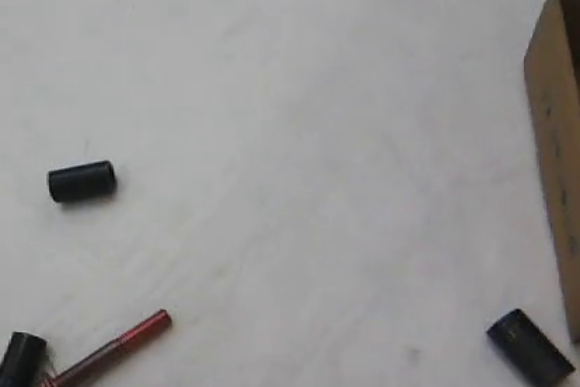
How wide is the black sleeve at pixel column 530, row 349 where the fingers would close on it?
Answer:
Approx. 17 millimeters
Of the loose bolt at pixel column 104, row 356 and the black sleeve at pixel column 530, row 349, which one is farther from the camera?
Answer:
The loose bolt
